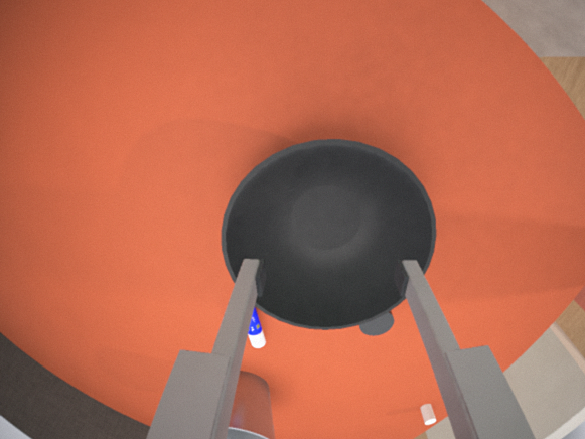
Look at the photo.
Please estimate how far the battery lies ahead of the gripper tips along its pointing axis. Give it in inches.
2.4 inches

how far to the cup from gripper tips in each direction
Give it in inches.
2.9 inches to the left, 7.5 inches down, 0.3 inches forward

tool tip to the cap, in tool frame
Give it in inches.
5.8 inches to the right, 12.0 inches down, 2.3 inches forward

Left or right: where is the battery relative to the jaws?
left

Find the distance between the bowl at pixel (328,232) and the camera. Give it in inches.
8.9 inches

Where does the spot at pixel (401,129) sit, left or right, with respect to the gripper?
right

